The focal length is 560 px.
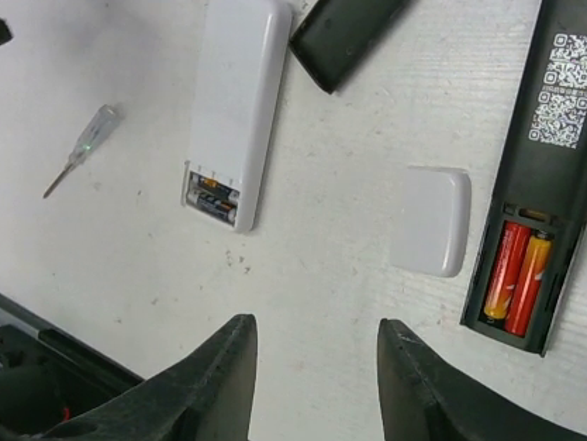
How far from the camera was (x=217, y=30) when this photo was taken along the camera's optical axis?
317mm

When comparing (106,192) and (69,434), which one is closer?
(69,434)

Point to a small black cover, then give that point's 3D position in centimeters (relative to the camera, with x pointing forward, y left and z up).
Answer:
[349,16], at (27.7, -2.8, 10.0)

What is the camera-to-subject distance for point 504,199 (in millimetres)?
227

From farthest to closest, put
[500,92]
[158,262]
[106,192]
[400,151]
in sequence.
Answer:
[106,192] → [158,262] → [400,151] → [500,92]

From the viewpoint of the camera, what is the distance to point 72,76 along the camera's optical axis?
1.463 ft

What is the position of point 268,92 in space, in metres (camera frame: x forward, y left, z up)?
(0.305, 0.013, 0.069)

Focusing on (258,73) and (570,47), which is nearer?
(570,47)

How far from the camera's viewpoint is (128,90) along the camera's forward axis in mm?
403

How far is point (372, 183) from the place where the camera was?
0.28m

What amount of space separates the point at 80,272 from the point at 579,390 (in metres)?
0.39

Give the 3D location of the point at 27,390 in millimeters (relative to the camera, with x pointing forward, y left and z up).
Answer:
(462, 221, -142)

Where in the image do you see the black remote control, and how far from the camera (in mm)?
(567,150), 208 mm

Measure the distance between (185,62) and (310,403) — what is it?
225mm

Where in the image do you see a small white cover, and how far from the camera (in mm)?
(430, 221), 258 mm

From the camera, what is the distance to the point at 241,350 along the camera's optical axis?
0.399 ft

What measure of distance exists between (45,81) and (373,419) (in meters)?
0.38

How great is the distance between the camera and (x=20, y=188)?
0.52 m

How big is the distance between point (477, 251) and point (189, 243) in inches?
7.85

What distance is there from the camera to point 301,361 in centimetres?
32.2
